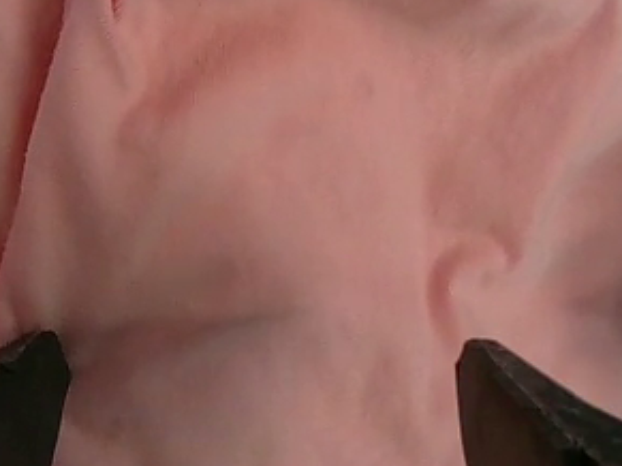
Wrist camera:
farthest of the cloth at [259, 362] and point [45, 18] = cloth at [259, 362]
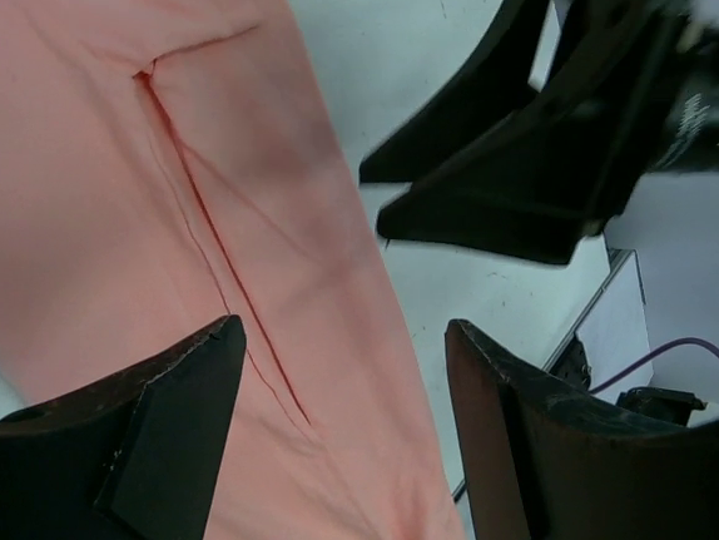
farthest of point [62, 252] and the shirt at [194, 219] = shirt at [194, 219]
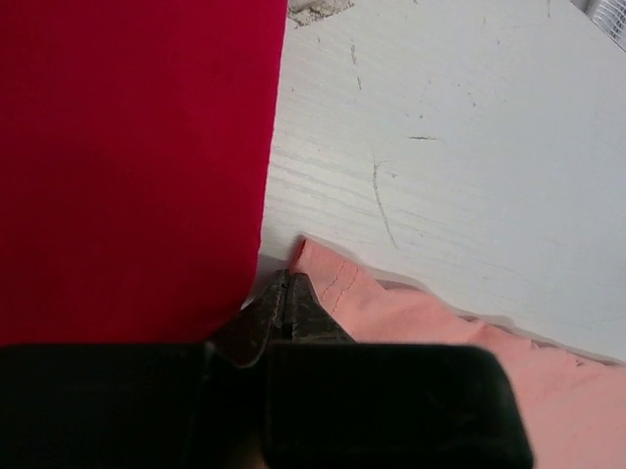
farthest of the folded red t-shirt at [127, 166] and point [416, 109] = point [416, 109]
